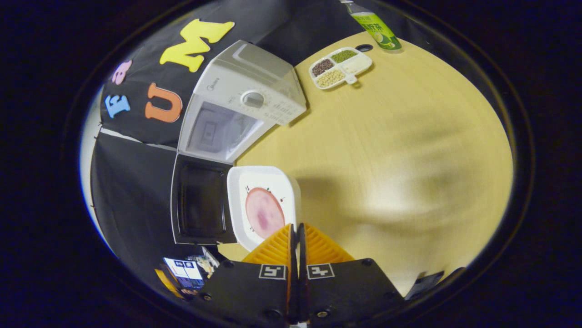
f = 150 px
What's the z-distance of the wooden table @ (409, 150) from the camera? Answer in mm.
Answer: roughly 161 millimetres
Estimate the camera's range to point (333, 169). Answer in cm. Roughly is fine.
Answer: roughly 25 centimetres
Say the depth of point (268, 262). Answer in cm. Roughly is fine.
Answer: roughly 8 centimetres
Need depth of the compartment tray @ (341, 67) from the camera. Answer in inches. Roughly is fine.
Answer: roughly 10 inches
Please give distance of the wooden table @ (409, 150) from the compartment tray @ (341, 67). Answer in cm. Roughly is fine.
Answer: roughly 27 centimetres
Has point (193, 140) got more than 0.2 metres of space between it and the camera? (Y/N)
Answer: Y
